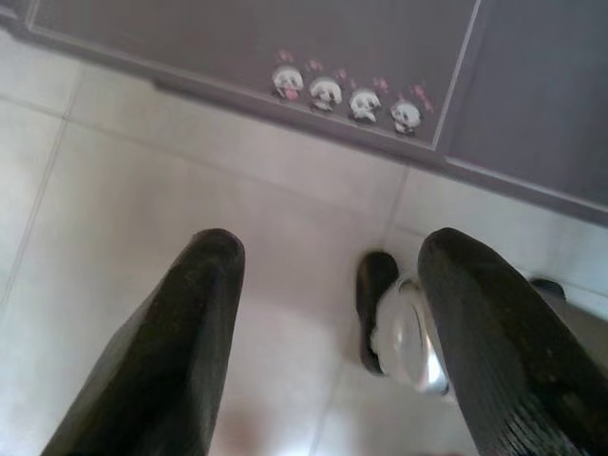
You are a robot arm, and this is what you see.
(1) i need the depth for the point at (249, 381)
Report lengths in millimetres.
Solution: Looks like 598 mm.
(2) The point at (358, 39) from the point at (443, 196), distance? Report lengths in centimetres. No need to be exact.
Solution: About 28 cm apart.
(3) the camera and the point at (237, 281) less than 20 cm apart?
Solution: yes
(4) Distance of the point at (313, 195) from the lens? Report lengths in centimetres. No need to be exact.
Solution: Somewhere near 60 cm.
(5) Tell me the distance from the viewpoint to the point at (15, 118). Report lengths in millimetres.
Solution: Somewhere near 629 mm.
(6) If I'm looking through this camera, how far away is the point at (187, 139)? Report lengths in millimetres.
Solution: That's 611 mm.
